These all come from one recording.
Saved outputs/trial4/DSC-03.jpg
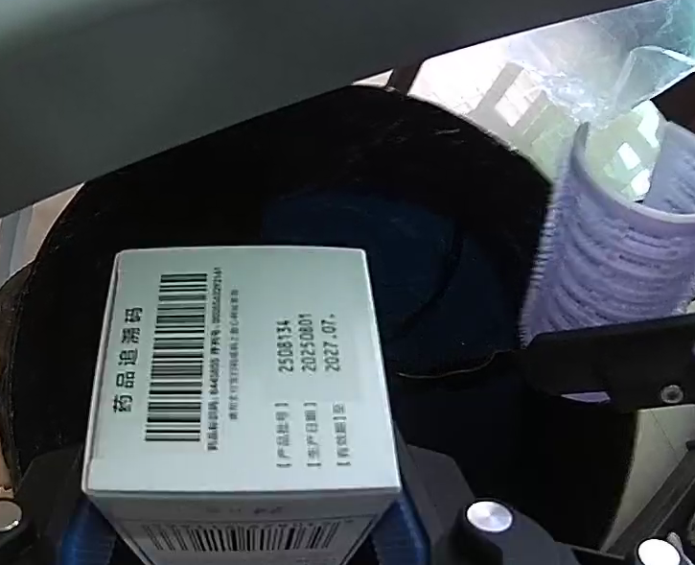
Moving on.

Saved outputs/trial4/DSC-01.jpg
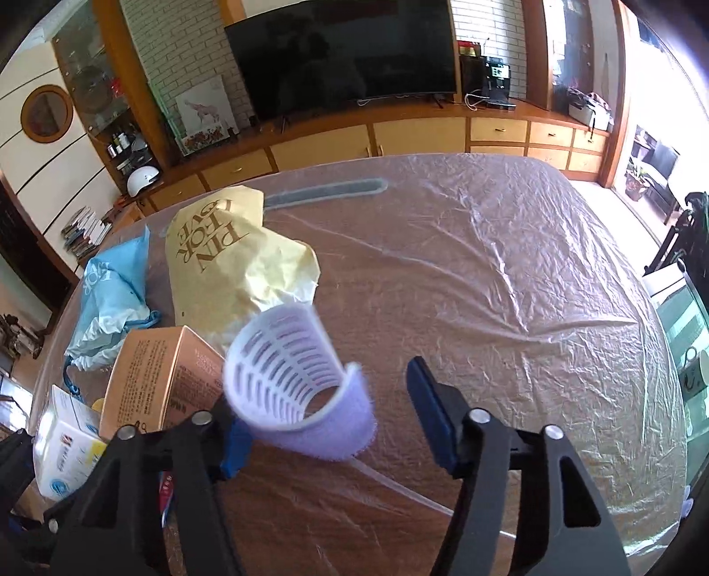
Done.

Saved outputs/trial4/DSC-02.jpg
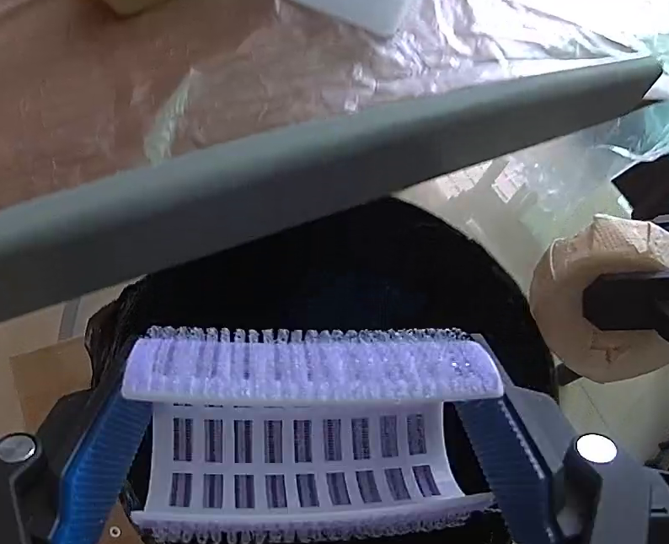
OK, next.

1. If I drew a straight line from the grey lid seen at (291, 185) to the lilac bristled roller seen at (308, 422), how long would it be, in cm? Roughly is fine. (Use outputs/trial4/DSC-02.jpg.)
6 cm
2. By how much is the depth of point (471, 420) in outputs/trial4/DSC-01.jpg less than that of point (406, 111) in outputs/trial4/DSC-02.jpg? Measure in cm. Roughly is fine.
7 cm
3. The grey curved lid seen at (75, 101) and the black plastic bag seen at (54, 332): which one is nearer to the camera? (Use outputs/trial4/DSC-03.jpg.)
the grey curved lid
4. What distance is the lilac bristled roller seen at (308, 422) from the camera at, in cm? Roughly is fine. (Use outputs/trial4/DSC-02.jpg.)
11 cm
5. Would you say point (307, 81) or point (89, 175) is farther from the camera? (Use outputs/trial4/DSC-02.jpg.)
point (307, 81)
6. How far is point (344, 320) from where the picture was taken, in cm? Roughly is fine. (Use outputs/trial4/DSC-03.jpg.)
9 cm
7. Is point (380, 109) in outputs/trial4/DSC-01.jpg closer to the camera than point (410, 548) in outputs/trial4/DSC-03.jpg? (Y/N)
N
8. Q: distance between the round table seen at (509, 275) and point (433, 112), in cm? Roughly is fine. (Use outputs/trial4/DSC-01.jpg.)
151 cm
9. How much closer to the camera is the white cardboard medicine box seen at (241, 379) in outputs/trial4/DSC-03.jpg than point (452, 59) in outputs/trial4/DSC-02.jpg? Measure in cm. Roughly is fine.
10 cm
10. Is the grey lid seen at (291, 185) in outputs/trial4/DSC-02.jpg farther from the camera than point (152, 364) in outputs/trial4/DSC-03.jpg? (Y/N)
Y
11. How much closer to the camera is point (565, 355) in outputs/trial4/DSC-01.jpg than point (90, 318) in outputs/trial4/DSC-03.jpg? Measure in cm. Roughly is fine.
7 cm
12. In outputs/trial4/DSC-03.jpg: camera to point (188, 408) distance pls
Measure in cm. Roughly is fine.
8 cm
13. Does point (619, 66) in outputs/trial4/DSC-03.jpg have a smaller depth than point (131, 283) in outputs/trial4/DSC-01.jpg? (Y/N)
N
